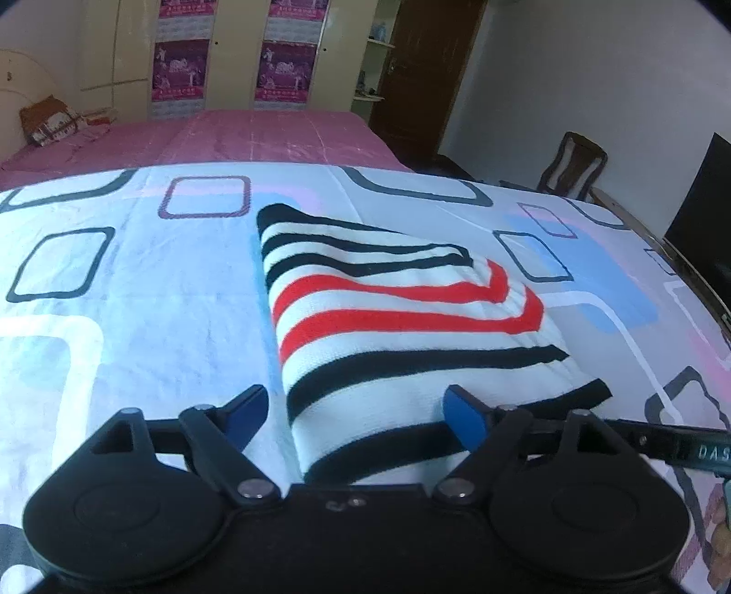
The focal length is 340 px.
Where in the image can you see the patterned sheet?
(137,283)

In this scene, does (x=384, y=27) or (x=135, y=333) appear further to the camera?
(x=384, y=27)

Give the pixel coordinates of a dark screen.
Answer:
[704, 215]

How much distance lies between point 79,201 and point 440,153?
3574 mm

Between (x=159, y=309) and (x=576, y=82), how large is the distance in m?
2.783

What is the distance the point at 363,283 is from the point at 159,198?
0.997ft

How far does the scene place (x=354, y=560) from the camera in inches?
1.70

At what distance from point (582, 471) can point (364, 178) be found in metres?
0.504

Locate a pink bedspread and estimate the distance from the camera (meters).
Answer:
(274,133), 1.291 meters

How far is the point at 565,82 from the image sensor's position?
5.680ft

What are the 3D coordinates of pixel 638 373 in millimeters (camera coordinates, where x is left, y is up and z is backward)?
(-350, -78, -310)

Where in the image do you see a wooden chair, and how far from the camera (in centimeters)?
[574, 167], 183.6 centimeters

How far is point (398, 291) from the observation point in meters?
0.231

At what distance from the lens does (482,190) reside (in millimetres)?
597

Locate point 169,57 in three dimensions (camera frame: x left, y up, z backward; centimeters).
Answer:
(123.5, 167.0, -150.2)

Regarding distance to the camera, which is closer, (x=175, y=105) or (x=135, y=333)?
(x=135, y=333)

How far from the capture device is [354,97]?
7.550 ft

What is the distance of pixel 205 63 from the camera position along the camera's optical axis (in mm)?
1642

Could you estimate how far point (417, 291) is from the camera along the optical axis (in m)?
0.237

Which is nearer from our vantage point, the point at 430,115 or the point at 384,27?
the point at 384,27

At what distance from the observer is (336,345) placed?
0.175m
